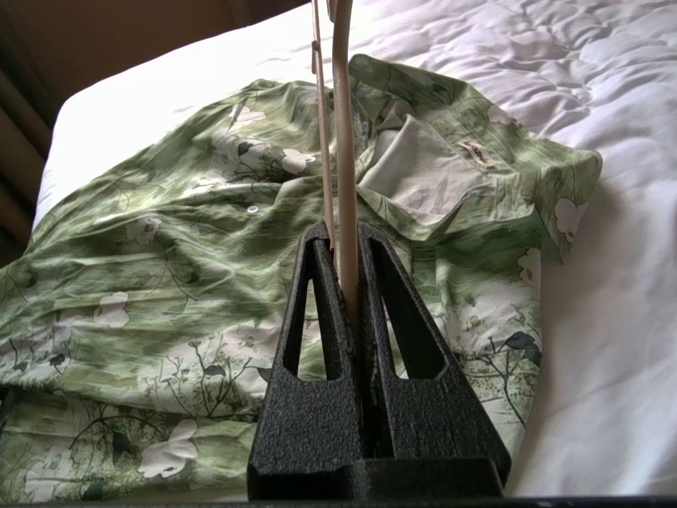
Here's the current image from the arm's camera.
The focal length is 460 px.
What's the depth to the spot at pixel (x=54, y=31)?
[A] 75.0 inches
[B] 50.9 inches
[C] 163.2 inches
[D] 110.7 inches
[B]

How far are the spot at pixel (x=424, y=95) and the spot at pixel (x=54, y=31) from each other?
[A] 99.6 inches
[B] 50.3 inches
[B]

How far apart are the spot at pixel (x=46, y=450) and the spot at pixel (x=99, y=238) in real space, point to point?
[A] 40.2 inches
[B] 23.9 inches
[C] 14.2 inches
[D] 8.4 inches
[D]

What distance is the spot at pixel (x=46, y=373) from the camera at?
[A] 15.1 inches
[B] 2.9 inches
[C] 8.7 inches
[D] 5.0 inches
[A]

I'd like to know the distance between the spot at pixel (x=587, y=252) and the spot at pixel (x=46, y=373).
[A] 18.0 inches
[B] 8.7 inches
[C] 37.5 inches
[A]

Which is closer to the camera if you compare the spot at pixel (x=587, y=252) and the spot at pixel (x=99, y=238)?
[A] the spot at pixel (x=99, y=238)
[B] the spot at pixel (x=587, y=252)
[B]

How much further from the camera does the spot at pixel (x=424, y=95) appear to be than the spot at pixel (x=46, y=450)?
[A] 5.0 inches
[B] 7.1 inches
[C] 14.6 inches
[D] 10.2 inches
[B]

